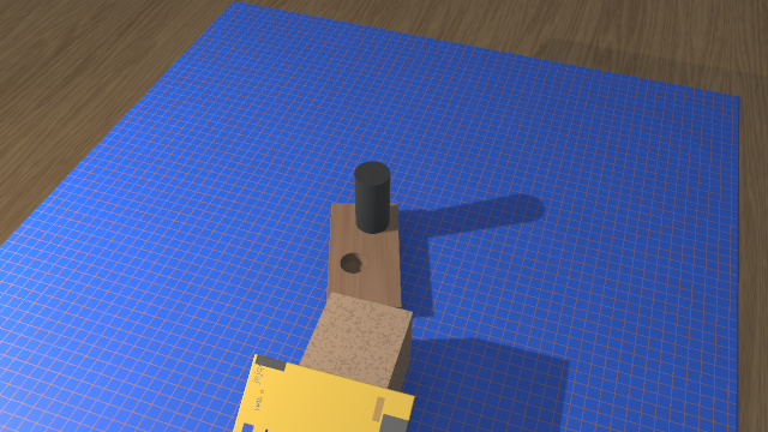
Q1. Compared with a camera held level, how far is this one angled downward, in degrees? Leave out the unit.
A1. 46

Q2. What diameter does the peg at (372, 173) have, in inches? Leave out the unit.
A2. 1.1

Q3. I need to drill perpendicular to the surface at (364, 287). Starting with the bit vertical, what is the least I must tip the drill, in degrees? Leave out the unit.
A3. 0

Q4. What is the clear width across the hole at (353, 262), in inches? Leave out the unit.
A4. 0.9

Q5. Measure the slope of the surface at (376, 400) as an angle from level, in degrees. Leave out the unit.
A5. 32

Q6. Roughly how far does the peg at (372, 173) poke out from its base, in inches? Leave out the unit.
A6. 2.1

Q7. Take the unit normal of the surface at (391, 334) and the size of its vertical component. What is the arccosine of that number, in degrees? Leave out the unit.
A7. 0

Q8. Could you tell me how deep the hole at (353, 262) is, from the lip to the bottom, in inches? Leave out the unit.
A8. 0.4

